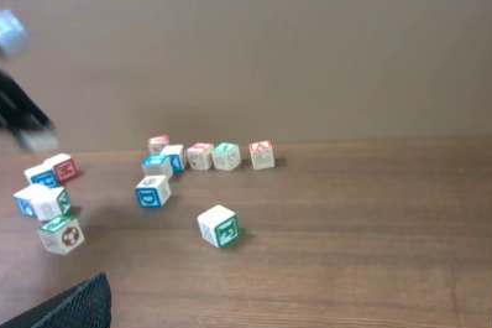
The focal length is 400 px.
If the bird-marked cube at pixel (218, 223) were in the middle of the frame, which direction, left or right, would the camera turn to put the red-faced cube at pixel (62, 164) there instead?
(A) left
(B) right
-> A
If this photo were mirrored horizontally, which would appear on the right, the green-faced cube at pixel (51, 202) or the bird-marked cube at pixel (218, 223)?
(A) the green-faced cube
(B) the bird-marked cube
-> A
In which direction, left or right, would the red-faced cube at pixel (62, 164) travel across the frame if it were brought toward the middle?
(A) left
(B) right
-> B
